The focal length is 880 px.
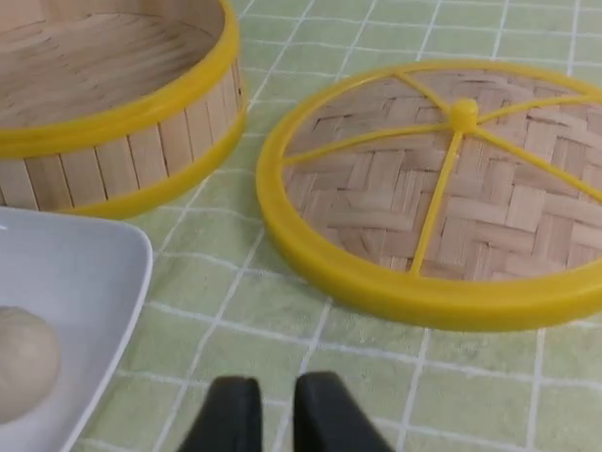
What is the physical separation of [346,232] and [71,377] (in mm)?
149

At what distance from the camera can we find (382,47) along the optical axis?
2.047 feet

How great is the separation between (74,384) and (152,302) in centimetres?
6.0

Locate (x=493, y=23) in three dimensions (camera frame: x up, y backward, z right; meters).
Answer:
(0.143, -0.640, 0.136)

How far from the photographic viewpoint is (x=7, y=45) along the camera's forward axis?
0.58 m

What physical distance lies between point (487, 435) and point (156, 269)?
0.602ft

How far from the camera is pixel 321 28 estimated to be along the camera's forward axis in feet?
2.14

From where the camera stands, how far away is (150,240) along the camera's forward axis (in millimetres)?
475

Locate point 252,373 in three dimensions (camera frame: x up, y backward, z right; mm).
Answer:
(-66, -396, -22)

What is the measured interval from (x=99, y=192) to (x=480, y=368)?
218 millimetres

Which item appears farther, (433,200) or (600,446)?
(433,200)

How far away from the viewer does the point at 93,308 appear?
16.74 inches

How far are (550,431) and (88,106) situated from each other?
0.31 meters

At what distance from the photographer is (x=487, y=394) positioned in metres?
0.38

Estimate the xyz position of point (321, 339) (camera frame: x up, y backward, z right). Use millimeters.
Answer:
(-53, -415, 9)

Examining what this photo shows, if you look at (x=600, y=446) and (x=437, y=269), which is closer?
(x=600, y=446)

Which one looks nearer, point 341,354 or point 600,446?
point 600,446

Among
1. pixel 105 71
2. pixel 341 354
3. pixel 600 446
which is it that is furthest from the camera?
pixel 105 71

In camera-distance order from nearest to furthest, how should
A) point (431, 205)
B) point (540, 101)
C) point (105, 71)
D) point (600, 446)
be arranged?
1. point (600, 446)
2. point (431, 205)
3. point (540, 101)
4. point (105, 71)

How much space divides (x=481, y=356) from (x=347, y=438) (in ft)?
1.04

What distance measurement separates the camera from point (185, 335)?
0.42m

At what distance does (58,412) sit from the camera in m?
0.38

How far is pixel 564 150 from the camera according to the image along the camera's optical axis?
0.47 meters
